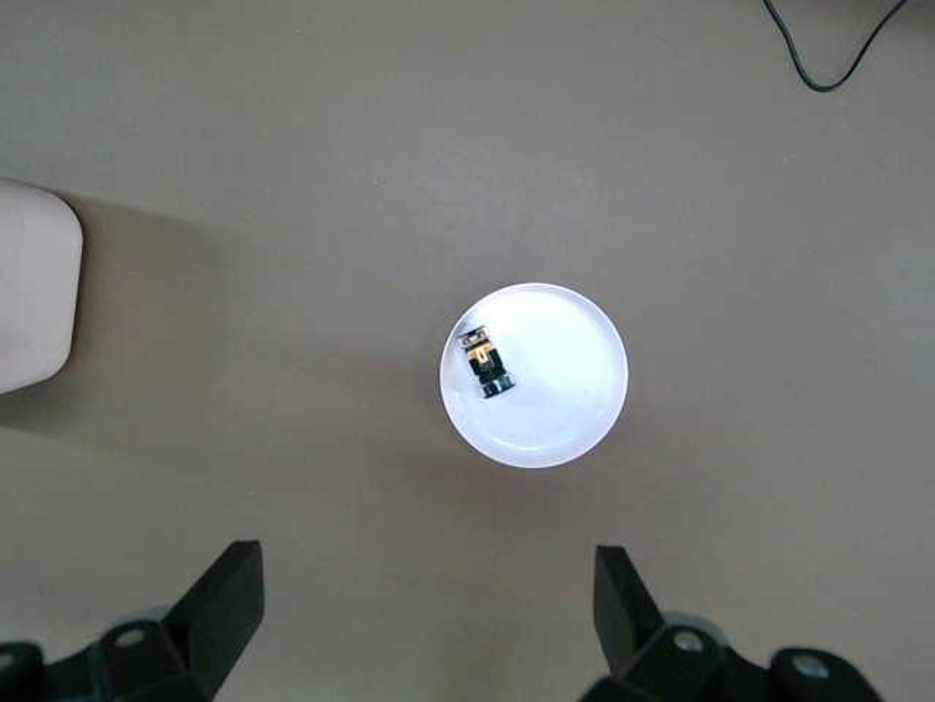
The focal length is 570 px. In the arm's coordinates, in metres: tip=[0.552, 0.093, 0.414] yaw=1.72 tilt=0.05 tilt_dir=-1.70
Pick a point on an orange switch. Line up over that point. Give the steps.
Orange switch: pixel (488, 364)
Where the gripper would land: (475, 374)
Gap right in the image ≈ 0.013 m
Gap up in the image ≈ 0.010 m
Image right, in the arm's axes = (cos(yaw), sin(yaw)) = (cos(1.72), sin(1.72)) = (-0.149, 0.989)
Image up, in the arm's axes = (-sin(yaw), cos(yaw)) = (-0.989, -0.149)
Move = gap right · image right + gap up · image up = 0.013 · (-0.149, 0.989) + 0.010 · (-0.989, -0.149) = (-0.012, 0.011) m
Target = tip + move = (0.552, 0.093) + (-0.012, 0.011) = (0.540, 0.104) m
Distance to move = √((-0.012)² + 0.011²) = 0.016 m
Already lined up (within 0.02 m)? 0.016 < 0.02, so yes
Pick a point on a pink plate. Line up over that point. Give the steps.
Pink plate: pixel (576, 408)
Where the gripper would land: (475, 374)
Gap right in the image ≈ 0.101 m
Gap up in the image ≈ -0.039 m
Image right, in the arm's axes = (cos(yaw), sin(yaw)) = (cos(1.72), sin(1.72)) = (-0.149, 0.989)
Image up, in the arm's axes = (-sin(yaw), cos(yaw)) = (-0.989, -0.149)
Move = gap right · image right + gap up · image up = 0.101 · (-0.149, 0.989) + (-0.039) · (-0.989, -0.149) = (0.024, 0.106) m
Target = tip + move = (0.552, 0.093) + (0.024, 0.106) = (0.576, 0.199) m
Distance to move = √(0.024² + 0.106²) = 0.109 m
Already lined up (within 0.02 m)? 0.109 ≥ 0.02, so no
